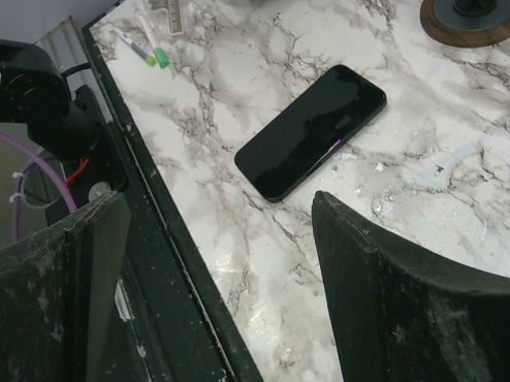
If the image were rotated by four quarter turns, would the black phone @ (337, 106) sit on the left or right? right
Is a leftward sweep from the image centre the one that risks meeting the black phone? no
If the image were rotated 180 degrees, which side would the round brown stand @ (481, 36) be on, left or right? left
